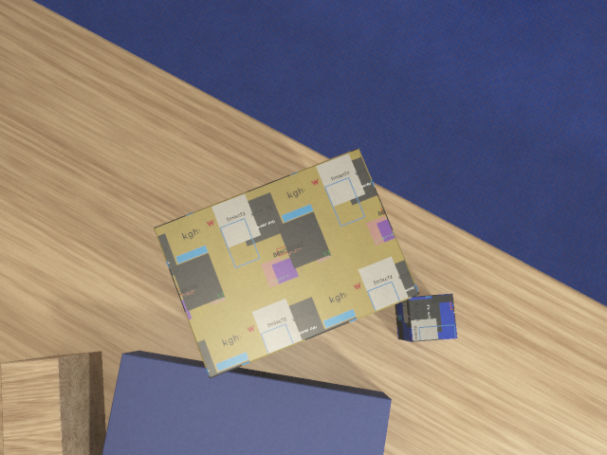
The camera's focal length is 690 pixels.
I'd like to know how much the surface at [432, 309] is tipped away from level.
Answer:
0 deg
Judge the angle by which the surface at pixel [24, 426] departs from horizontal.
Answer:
0 deg
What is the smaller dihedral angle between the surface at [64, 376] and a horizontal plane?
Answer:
90 deg
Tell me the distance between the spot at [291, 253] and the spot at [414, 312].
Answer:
16.7 cm
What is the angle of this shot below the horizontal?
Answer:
82 deg
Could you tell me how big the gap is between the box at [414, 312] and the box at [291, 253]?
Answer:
1.3 cm
